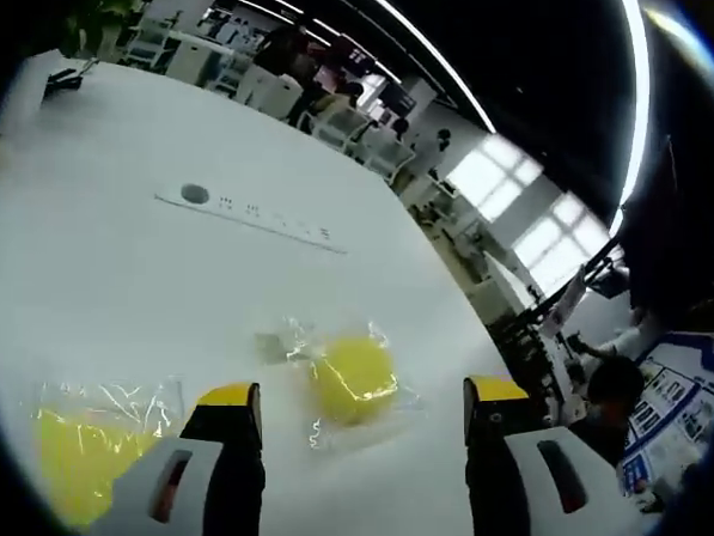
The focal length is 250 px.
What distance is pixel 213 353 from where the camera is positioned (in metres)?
0.172

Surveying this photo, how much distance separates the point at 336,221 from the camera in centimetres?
47.6

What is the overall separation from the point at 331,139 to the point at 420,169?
4.688ft

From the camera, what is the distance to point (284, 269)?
0.971 feet

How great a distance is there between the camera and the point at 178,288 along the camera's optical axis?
0.185 meters

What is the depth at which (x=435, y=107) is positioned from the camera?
18.578 ft

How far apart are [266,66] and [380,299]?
257.6 cm

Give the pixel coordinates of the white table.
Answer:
(120, 255)

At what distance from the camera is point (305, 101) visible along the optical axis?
2471mm

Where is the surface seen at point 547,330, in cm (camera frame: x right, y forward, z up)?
(61.4, 63.3, -20.5)

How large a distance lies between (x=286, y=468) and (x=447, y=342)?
36.7cm

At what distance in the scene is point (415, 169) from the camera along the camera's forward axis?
3.290 metres

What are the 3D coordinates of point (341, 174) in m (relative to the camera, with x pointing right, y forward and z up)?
(-0.047, 0.720, 0.280)

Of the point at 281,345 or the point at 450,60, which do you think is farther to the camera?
the point at 450,60

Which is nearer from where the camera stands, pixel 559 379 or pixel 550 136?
pixel 559 379

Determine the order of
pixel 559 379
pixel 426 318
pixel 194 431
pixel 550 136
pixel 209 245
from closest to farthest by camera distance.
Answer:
pixel 194 431
pixel 209 245
pixel 426 318
pixel 559 379
pixel 550 136

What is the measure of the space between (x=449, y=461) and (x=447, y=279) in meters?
0.514

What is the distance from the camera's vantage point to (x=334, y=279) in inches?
13.71
